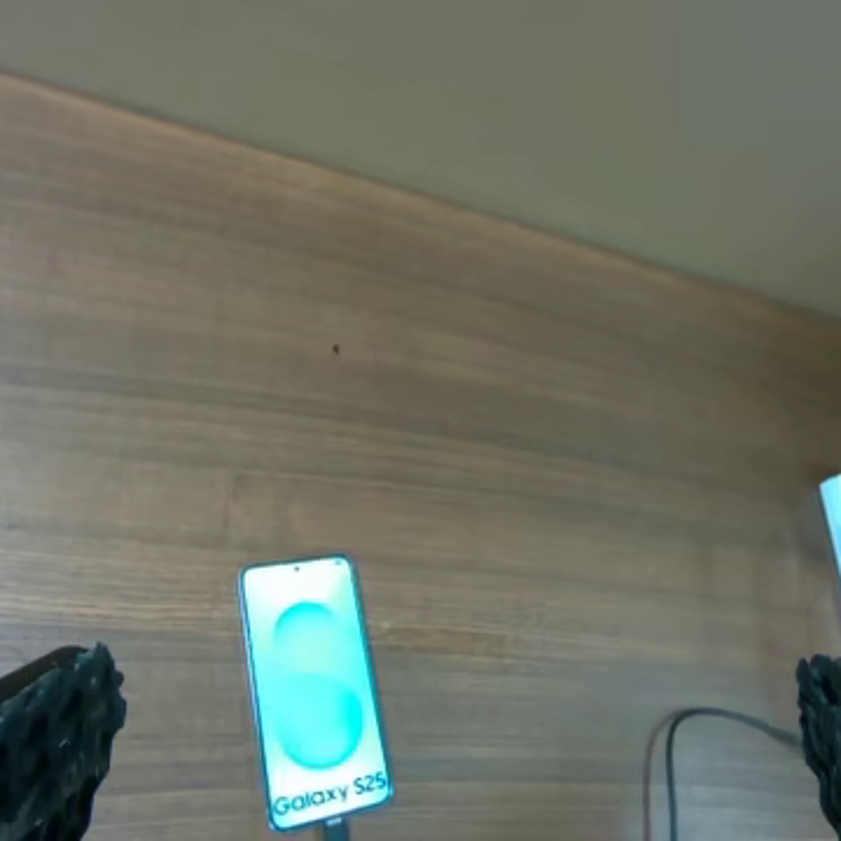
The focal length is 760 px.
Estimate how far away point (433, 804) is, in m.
0.44
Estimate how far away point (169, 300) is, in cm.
51.6
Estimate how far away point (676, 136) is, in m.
0.61
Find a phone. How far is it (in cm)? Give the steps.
Pixel: (321, 737)
Edge pixels: (253, 700), (374, 682)
Size in the image = √((374 − 253)² + (700 − 682)²) = 122 px
Physical size ≈ 6.9 cm
Distance = focal length × physical size ÷ size in the image = 760 × 6.9 ÷ 122 = 43.0 cm
